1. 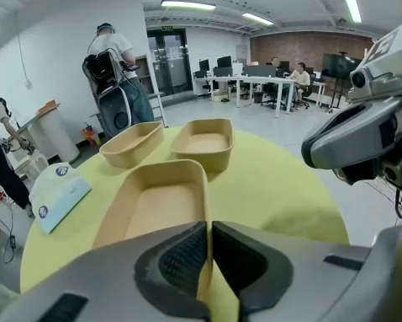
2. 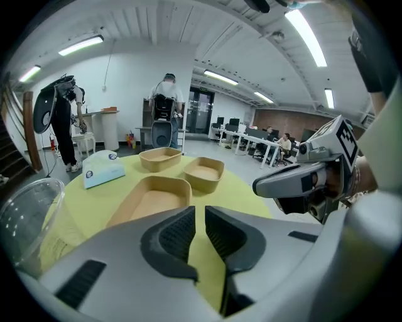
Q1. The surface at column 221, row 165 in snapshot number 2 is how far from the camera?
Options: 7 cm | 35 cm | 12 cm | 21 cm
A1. 35 cm

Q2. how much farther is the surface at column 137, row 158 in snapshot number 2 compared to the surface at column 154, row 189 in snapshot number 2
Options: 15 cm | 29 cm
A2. 15 cm

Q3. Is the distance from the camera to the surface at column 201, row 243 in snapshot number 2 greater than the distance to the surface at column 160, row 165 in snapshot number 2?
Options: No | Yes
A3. No

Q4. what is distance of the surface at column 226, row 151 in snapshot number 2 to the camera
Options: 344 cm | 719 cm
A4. 344 cm

